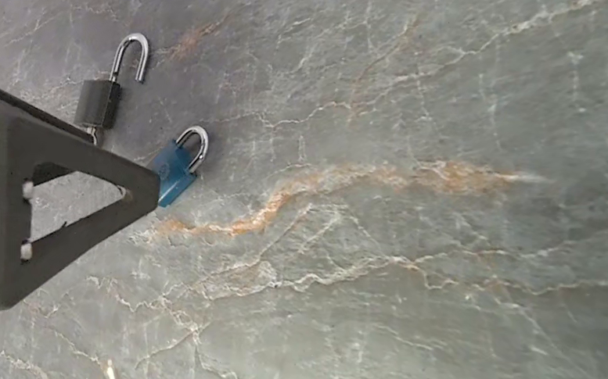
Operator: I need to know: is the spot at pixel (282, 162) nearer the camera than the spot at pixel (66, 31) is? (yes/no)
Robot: yes
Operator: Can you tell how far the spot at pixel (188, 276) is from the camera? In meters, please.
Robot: around 0.256 metres
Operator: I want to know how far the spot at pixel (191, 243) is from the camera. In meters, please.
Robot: around 0.260 metres
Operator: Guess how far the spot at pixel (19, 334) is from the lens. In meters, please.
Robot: around 0.324 metres
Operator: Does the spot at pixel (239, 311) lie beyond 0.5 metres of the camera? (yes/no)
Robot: no
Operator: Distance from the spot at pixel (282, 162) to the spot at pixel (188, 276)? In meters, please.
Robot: around 0.070 metres
